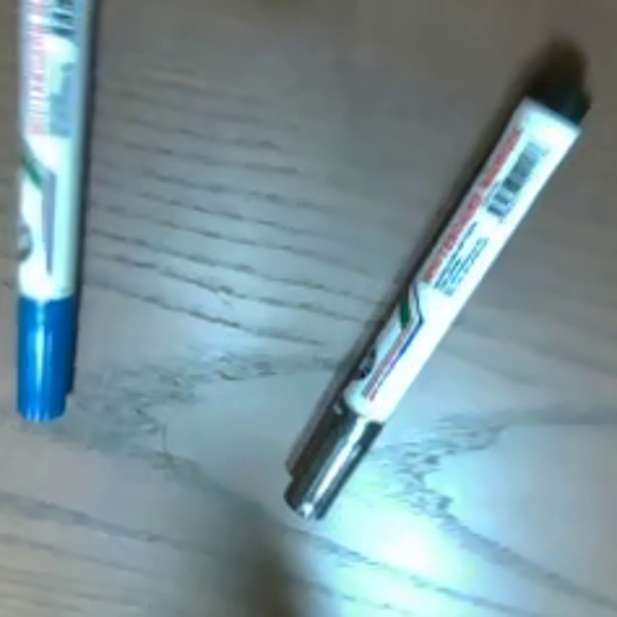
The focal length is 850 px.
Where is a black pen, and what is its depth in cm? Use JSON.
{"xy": [436, 282], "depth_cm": 21.8}
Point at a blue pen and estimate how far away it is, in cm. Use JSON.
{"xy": [53, 154], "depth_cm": 21.0}
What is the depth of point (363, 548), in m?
0.269
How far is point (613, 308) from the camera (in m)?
0.232
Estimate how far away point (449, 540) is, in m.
0.265
